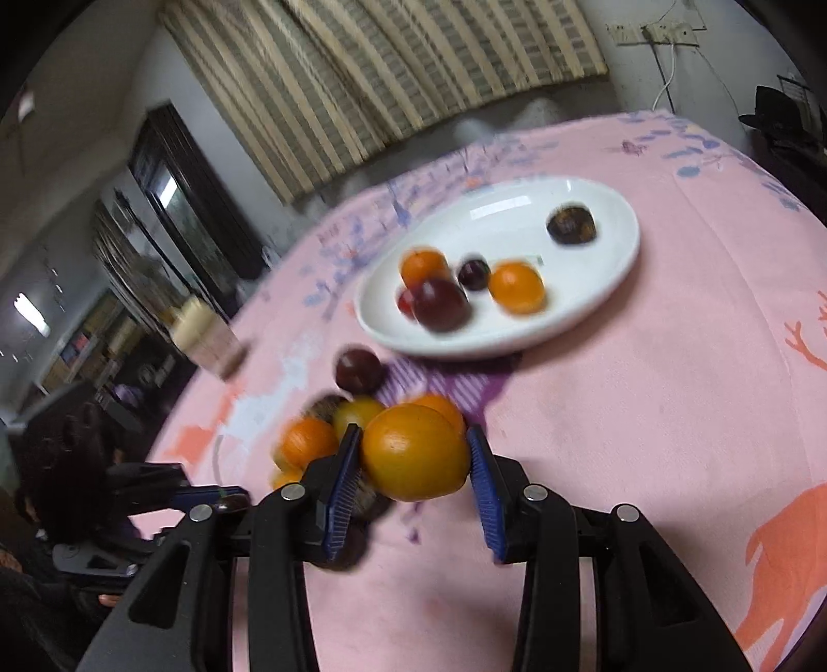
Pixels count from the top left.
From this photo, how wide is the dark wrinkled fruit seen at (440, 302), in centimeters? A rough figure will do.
4 centimeters.
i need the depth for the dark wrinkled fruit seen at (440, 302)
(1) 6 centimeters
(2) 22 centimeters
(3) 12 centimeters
2
